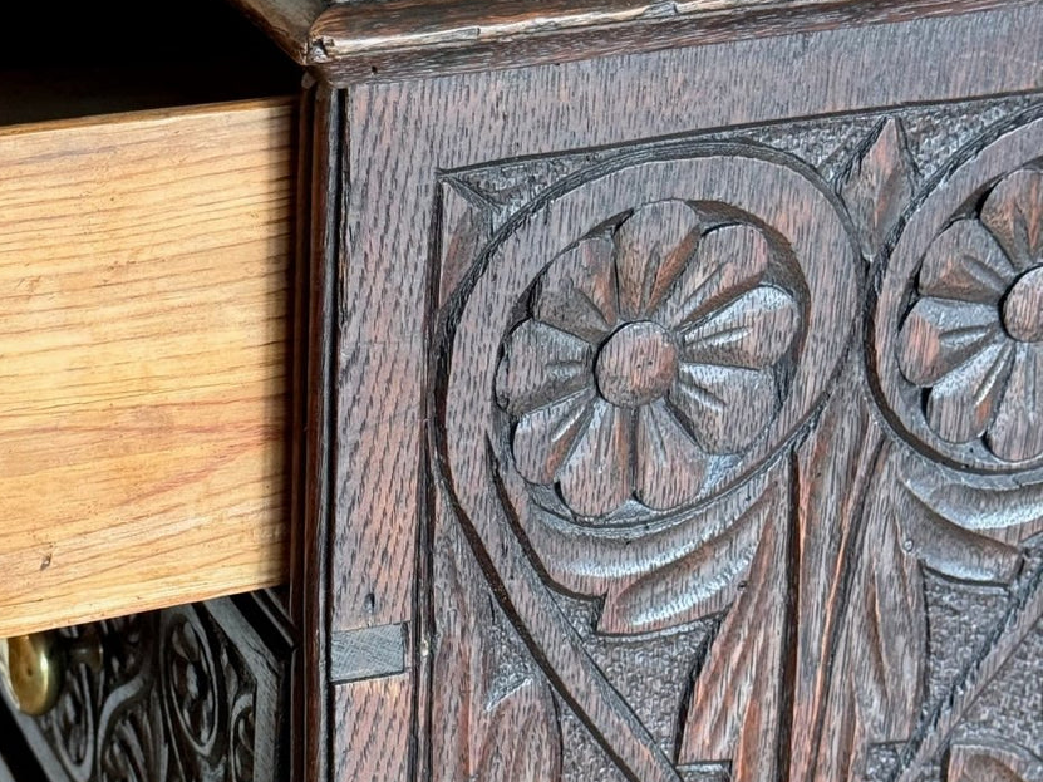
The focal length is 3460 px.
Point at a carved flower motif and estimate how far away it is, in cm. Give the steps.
Position in the image: (647, 359)
Edges: (546, 483), (754, 227)
Apparent size = sqrt((754 - 546)^2 + (483 - 227)^2) = 330 px
Physical size ≈ 10.9 cm
Distance = focal length * physical size / apparent size = 3460 * 10.9 / 330 = 114.3 cm
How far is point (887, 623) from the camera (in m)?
1.24
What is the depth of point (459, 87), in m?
1.08
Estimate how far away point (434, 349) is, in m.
1.12
